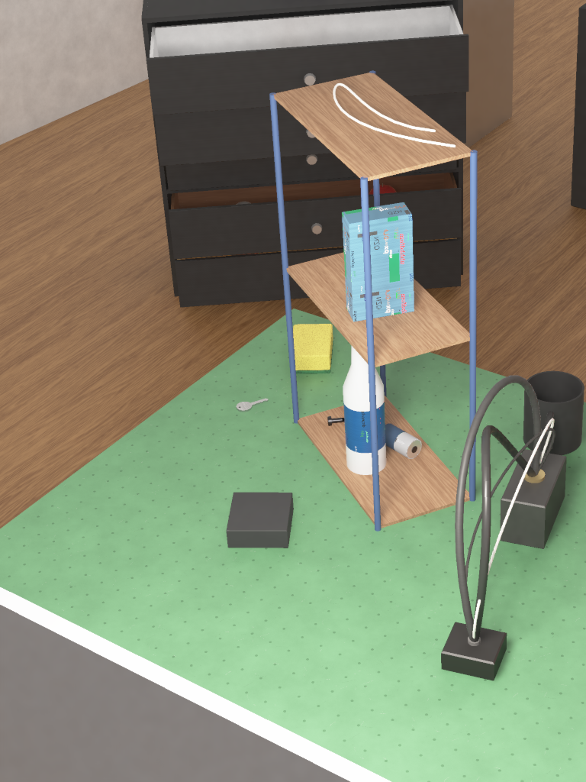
[INFO] nearest pick (the sponge near (313, 348), the box near (384, 261)): box
[INFO] nearest pick (the bottle near (361, 418), the spot at (33, 101)): bottle near (361, 418)
[INFO] depth of the spot at (330, 465) (metres): 2.36
[INFO] estimated depth of the spot at (474, 406) (metres): 2.18
[INFO] lens-to-spot at (552, 474) distance (metres): 2.19
